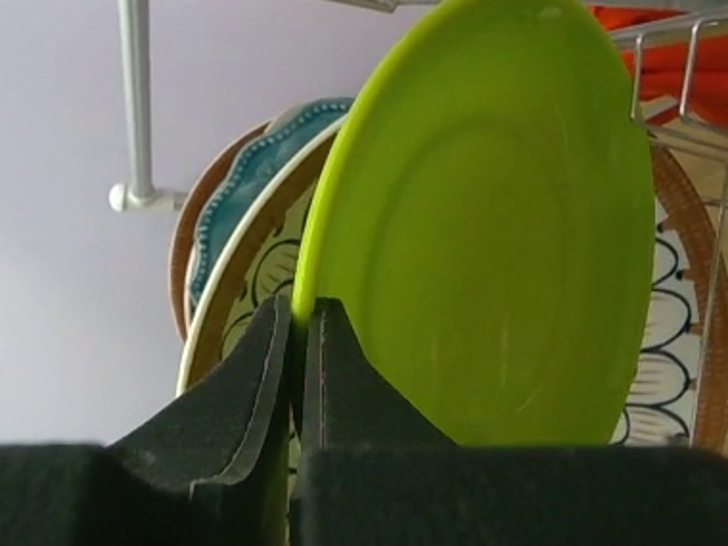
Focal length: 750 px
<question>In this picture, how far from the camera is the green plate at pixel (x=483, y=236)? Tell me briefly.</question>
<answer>The green plate at pixel (x=483, y=236) sits about 19.4 cm away.</answer>
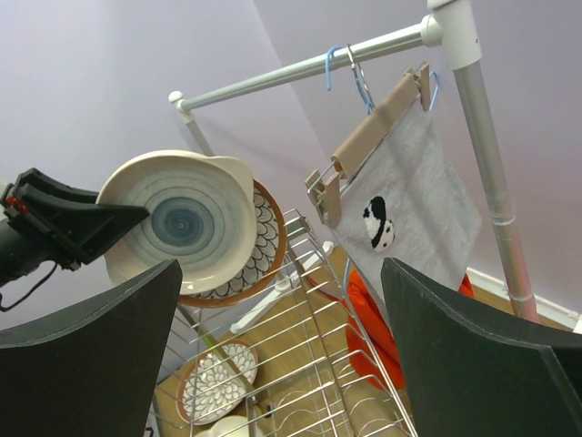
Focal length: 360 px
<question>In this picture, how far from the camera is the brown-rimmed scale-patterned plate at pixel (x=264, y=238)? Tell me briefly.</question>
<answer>The brown-rimmed scale-patterned plate at pixel (x=264, y=238) sits about 50.4 cm away.</answer>
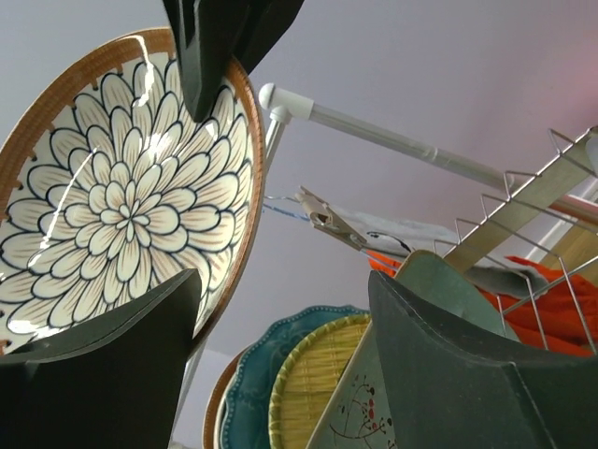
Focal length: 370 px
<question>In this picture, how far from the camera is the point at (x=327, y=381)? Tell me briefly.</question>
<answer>The point at (x=327, y=381) sits about 32.0 cm away.</answer>
